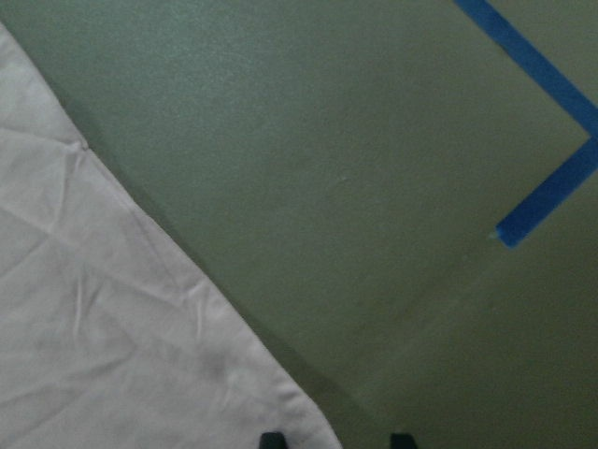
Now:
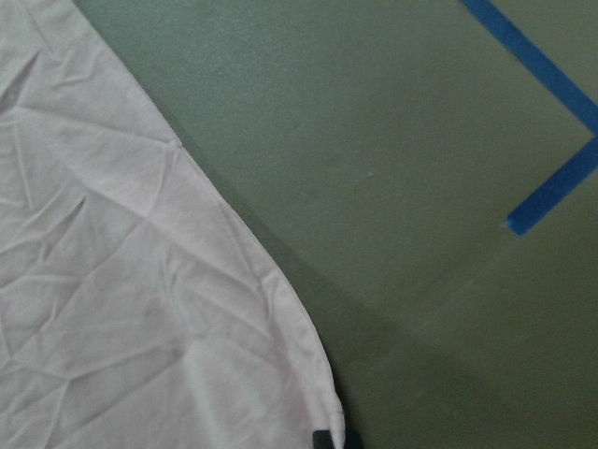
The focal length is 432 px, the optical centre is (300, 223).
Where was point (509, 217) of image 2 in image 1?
[499, 227]
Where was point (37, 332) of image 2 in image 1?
out of view
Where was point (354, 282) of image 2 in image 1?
[325, 300]
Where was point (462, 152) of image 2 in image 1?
[445, 154]
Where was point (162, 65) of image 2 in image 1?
[109, 55]
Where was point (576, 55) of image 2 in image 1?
[569, 49]
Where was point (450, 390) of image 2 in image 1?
[434, 425]
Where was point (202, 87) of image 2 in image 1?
[154, 80]
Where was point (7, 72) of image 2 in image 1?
out of view
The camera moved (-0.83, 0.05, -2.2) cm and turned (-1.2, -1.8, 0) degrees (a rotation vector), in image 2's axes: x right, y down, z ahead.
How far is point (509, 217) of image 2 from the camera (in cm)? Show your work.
Match in image 1: (499, 227)
Lens distortion: small
Corrected for the turn = (499, 227) rotated by (1.2, 1.8, 0) degrees = (516, 218)
Parallax in x = 516 − 509 = 7 px, too small to triangulate
Depth by eye ≈ 18.1 cm
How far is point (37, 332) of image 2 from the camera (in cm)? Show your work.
Match in image 1: out of view, so can't triangulate
Depth by eye ≈ 18.4 cm
